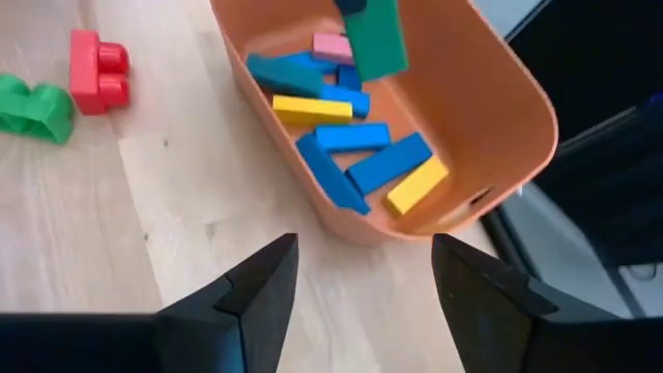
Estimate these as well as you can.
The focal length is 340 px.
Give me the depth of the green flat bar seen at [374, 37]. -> 18.4 cm from the camera.
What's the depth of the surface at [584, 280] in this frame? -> Close to 130.9 cm.
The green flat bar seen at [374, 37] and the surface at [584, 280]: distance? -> Around 154.5 cm.
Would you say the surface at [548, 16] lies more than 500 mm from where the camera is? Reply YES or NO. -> YES.
